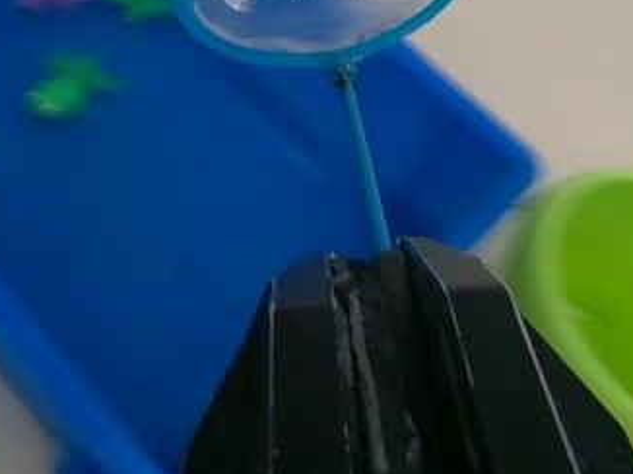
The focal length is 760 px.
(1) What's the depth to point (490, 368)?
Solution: ~6.5 cm.
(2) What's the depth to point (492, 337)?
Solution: ~6.8 cm.
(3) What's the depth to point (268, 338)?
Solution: ~6.8 cm.
